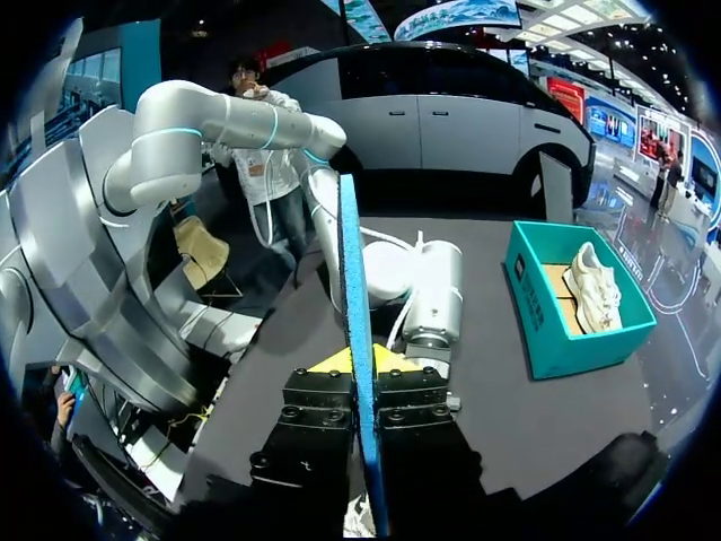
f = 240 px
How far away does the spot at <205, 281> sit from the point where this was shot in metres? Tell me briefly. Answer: About 1.55 meters.
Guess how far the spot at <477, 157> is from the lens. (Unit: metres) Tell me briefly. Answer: Looks like 2.03 meters.
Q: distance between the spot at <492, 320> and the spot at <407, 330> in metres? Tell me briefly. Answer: roughly 0.24 meters
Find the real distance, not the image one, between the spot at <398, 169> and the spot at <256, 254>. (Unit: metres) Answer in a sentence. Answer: It comes to 1.73 meters.
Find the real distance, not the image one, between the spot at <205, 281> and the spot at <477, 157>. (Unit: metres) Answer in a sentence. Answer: My estimate is 2.71 meters.
